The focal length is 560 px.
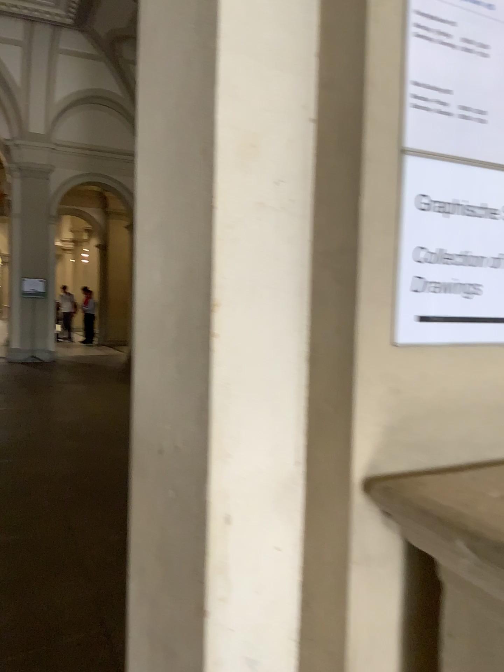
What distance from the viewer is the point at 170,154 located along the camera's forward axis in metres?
1.20

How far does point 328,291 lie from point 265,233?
0.46ft

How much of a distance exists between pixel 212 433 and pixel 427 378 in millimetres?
369

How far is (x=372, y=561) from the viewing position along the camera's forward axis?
92 cm

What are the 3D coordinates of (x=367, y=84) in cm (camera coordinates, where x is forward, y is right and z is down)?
(87, 18, -38)

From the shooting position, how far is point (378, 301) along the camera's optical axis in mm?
869

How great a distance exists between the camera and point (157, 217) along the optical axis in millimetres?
1172

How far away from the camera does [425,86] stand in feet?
2.94

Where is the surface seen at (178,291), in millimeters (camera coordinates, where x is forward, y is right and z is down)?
(1040, -135, -69)

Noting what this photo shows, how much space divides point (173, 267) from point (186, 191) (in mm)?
203

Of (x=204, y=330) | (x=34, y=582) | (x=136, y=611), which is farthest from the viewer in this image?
(x=34, y=582)

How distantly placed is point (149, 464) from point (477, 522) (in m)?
0.69

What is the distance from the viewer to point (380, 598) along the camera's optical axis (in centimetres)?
93

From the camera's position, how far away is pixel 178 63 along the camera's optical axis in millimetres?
981

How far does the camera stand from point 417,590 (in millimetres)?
831

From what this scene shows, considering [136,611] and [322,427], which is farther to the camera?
[136,611]

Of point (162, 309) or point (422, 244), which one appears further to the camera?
point (162, 309)

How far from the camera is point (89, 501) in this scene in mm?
3574

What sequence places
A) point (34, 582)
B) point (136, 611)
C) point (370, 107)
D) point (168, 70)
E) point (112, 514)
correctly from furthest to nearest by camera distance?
point (112, 514) > point (34, 582) > point (136, 611) > point (168, 70) > point (370, 107)

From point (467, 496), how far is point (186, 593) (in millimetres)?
511

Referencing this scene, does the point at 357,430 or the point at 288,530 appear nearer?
the point at 357,430

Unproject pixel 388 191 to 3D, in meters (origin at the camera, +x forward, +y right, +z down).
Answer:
(0.86, 0.21, -0.21)

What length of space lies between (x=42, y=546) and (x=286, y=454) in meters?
2.45
